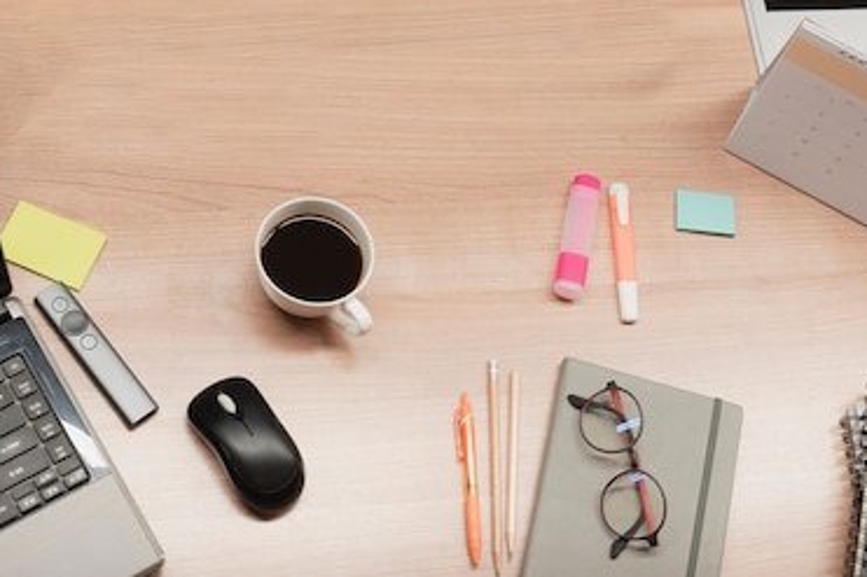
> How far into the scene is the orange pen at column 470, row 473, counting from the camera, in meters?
The depth is 1.557m.
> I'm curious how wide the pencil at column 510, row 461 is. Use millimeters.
About 8mm, judging by the image.
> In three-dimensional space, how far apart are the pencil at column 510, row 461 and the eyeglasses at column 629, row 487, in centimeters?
Best guess: 8.3cm.
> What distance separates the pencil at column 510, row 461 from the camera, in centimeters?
Its depth is about 157.1cm.
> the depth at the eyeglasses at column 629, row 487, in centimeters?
The eyeglasses at column 629, row 487 sits about 155.9cm away.
